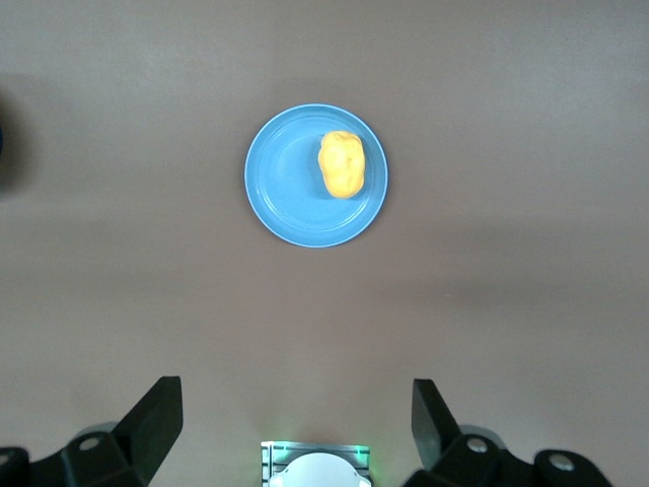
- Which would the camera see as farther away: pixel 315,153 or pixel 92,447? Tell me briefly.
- Looks like pixel 315,153.
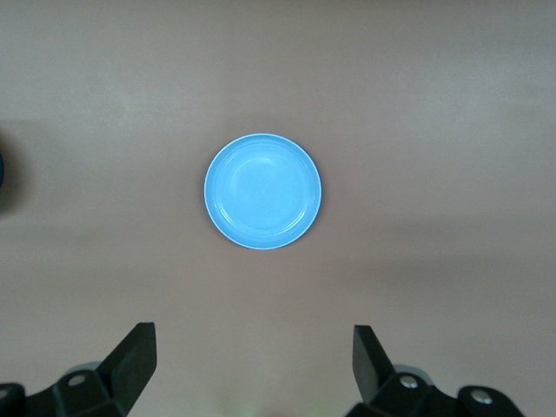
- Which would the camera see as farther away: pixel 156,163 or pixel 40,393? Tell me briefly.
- Looks like pixel 156,163.
